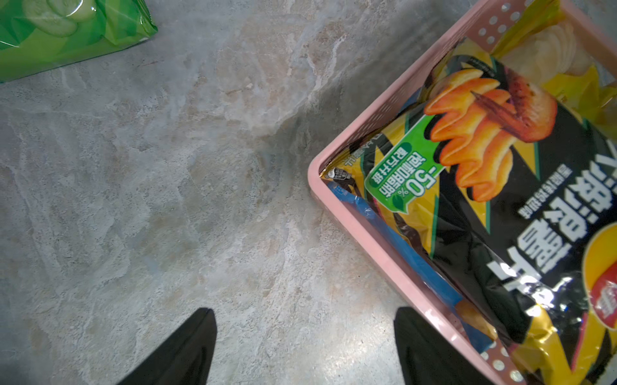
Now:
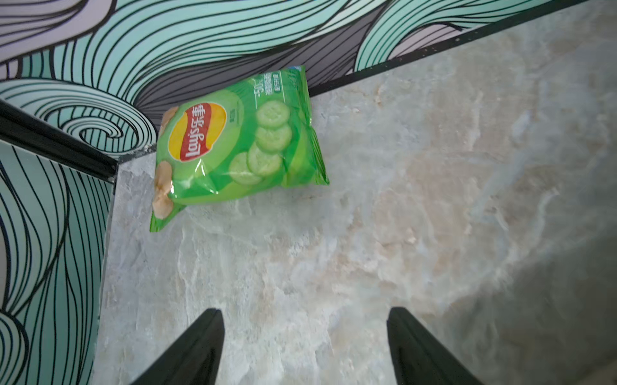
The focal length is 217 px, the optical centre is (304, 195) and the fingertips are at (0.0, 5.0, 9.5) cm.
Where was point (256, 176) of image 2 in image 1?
[67, 21]
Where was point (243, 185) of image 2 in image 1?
[53, 34]
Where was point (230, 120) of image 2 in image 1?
out of view
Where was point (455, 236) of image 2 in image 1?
[281, 78]
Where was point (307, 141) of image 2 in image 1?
out of view
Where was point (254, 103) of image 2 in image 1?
out of view
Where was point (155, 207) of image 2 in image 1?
out of view
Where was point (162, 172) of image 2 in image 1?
out of view
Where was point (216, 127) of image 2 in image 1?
out of view
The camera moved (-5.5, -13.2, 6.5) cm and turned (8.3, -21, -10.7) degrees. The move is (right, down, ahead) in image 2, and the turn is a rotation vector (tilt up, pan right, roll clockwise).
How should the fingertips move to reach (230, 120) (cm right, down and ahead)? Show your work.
Match in image 1: out of view, so can't triangulate
Estimated depth ≈ 23.4 cm
Right of the camera ≈ -8.0 cm
Down from the camera ≈ -7.7 cm
Offset = (right, down, depth) - fingertips = (-8.0, -7.7, 23.4) - (0.0, 5.0, 9.5) = (-8.0, -12.7, 13.9) cm
Would the fingertips close on that exact spot? no
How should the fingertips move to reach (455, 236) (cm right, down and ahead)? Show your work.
Match in image 1: (281, 78)
Lens distortion: small, but non-square pixels can throw off triangulation
Estimated depth ≈ 21.7 cm
Right of the camera ≈ 15.1 cm
Down from the camera ≈ 3.8 cm
Offset = (right, down, depth) - fingertips = (15.1, 3.8, 21.7) - (0.0, 5.0, 9.5) = (15.1, -1.2, 12.2) cm
Would the fingertips close on that exact spot? no
